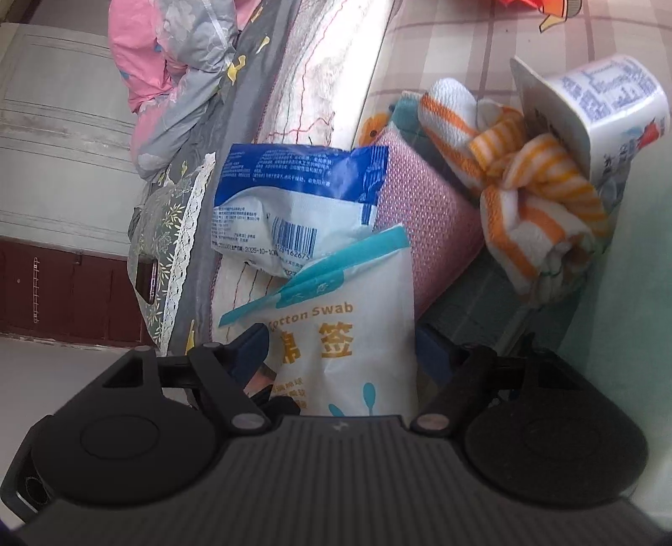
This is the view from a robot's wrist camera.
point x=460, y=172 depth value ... 0.145 m.
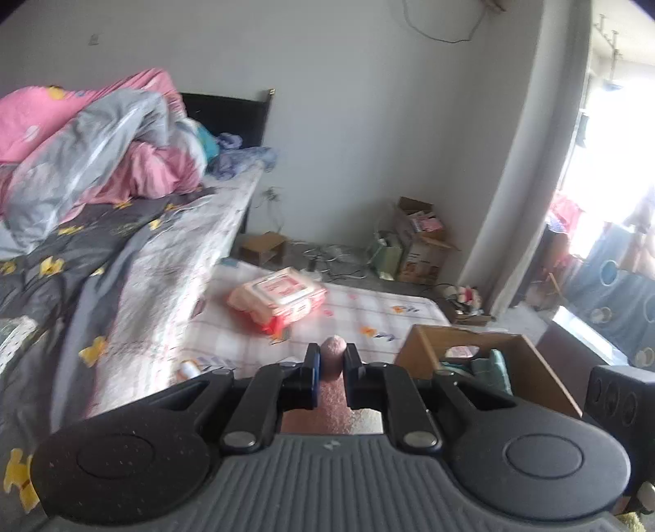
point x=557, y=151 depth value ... 1.332 m.
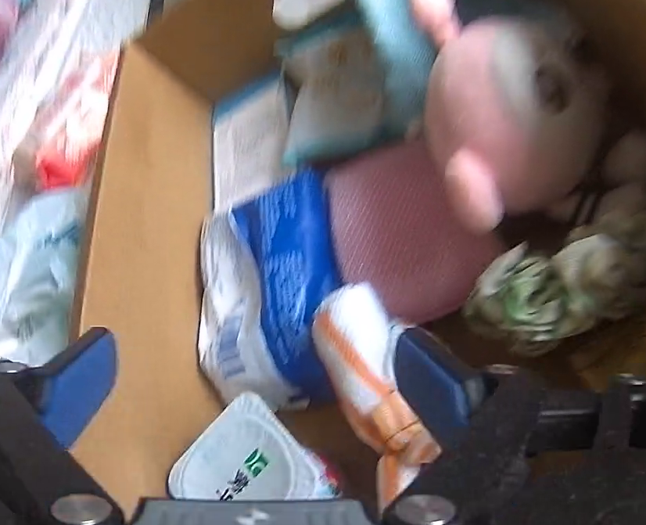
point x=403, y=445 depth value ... 0.228 m.
